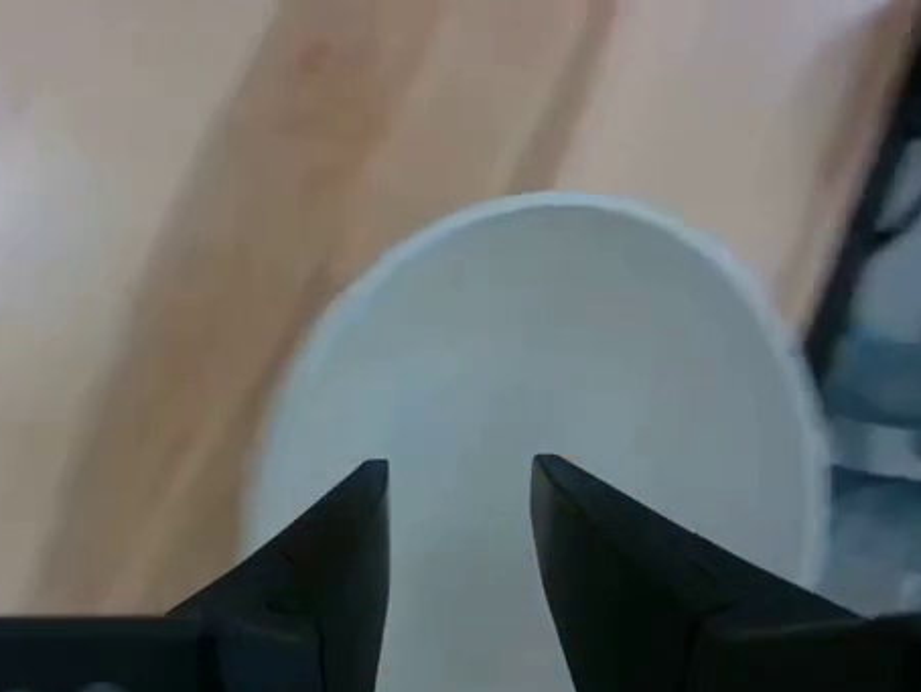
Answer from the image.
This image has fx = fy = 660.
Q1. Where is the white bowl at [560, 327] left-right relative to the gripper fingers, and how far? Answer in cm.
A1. Right: 3.9 centimetres.

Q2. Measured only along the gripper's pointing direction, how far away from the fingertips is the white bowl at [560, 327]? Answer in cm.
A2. Roughly 9.7 centimetres.

